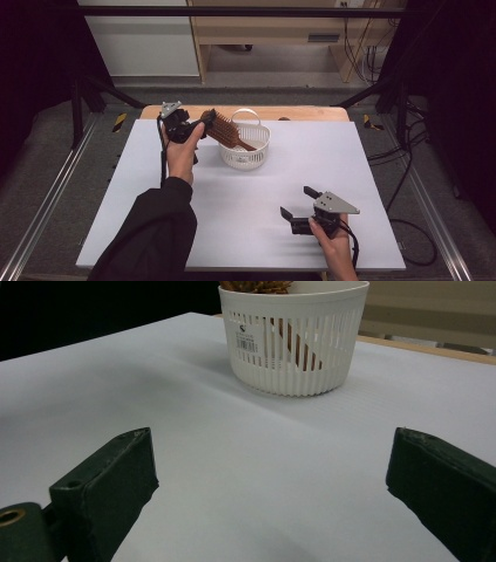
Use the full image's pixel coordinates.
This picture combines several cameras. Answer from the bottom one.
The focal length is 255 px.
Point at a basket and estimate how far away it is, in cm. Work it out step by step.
Location: (326, 356)
Edge pixels: (226, 339), (354, 339)
Size in the image = 354 - 226 = 128 px
Actual size ≈ 13.6 cm
Depth = focal length · actual size / size in the image = 255 · 13.6 / 128 = 27.1 cm
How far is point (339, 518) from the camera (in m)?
0.154
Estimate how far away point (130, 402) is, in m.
0.288
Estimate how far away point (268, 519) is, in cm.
15.6
